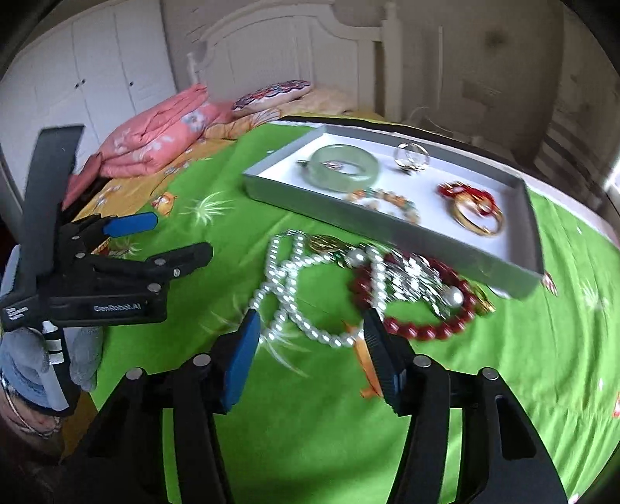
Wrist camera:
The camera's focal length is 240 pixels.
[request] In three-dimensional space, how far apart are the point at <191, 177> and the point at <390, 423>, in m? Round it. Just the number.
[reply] 0.38
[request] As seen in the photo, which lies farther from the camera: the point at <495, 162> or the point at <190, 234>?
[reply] point at <495, 162>
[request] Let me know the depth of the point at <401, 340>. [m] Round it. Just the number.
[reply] 0.09
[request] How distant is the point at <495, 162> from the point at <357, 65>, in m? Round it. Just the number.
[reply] 0.87
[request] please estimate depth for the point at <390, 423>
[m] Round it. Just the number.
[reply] 0.10
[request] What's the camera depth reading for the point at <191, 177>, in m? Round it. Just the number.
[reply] 0.32
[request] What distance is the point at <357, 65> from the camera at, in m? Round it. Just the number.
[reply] 0.80
